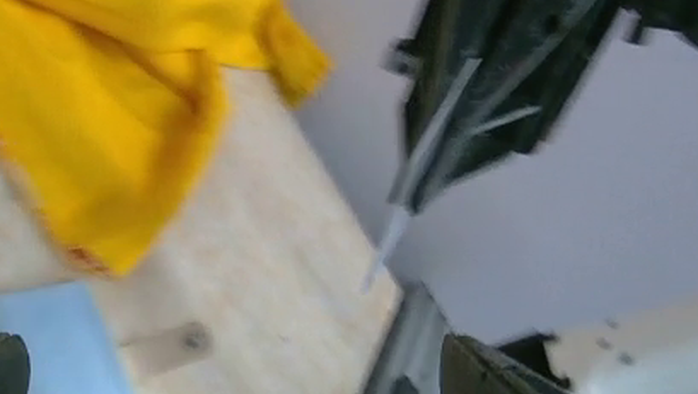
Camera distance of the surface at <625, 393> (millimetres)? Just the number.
516
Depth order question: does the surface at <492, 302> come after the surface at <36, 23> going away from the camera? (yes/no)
Yes
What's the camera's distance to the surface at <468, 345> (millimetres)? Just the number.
136
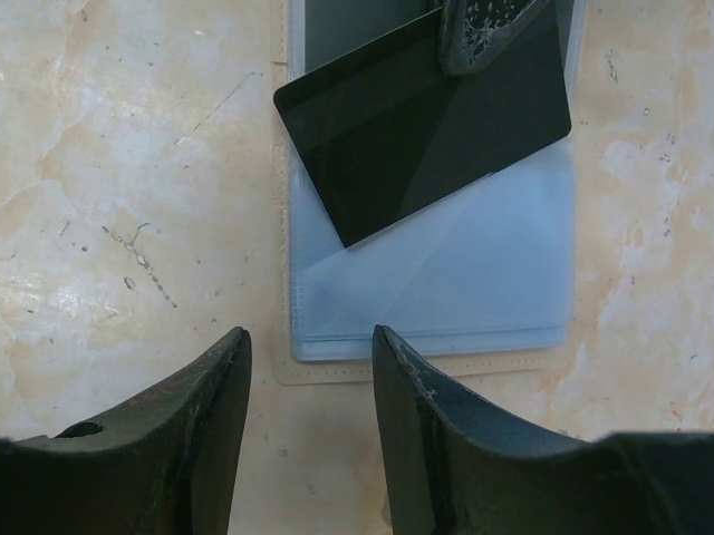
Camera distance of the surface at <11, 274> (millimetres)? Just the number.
134
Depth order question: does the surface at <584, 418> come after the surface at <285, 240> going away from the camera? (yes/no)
Yes
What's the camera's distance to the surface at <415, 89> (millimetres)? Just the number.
143
